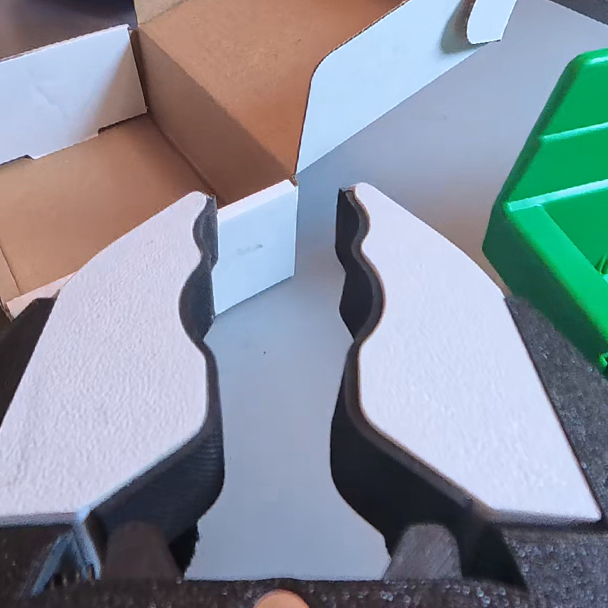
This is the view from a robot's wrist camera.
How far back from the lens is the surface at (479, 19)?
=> approximately 194 millimeters
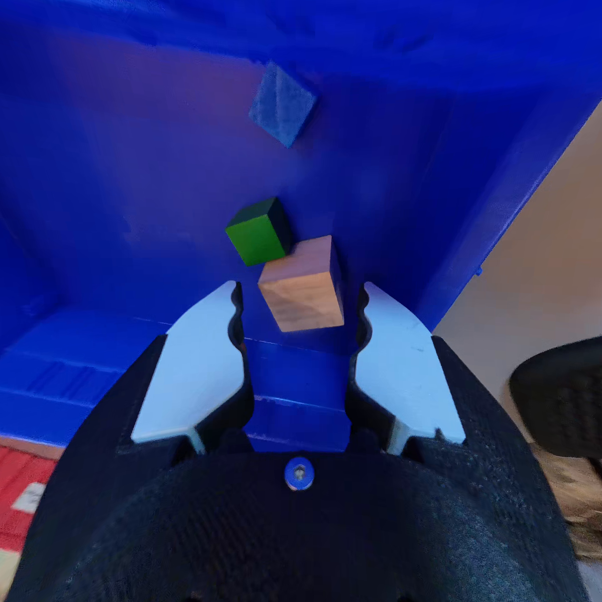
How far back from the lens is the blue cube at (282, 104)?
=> approximately 96 millimeters
